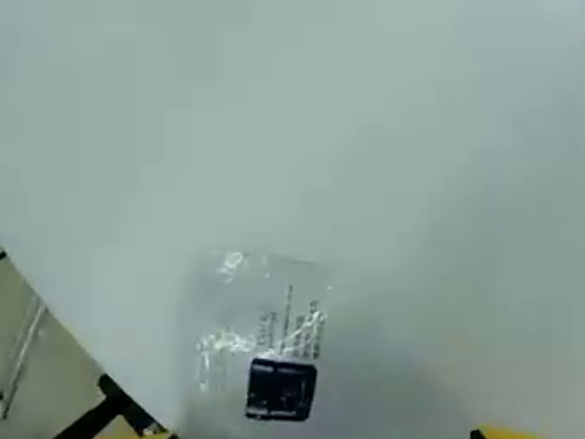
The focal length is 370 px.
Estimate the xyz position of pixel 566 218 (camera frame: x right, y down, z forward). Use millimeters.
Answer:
(106, -4, 115)

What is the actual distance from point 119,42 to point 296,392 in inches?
6.07

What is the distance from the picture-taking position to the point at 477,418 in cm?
10.8

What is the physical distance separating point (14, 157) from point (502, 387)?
0.727 feet

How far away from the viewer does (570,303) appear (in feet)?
0.36

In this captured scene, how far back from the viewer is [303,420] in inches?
4.39

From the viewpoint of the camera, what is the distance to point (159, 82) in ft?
0.42

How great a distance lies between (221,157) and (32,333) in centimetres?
108.6

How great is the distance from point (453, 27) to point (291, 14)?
64 millimetres

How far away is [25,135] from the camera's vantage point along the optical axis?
0.422 feet

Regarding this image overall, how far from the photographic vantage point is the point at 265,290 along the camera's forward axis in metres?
0.12

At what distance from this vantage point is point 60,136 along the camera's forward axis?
0.13m

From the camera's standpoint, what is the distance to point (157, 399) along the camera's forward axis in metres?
0.11

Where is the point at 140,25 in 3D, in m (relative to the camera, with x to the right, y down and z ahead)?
(-0.065, -0.084, 0.131)

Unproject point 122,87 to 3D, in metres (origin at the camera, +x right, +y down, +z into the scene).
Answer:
(-0.067, -0.053, 0.128)

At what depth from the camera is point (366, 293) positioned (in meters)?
0.12

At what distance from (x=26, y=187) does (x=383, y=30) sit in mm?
156

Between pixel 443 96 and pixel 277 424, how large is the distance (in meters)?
0.13
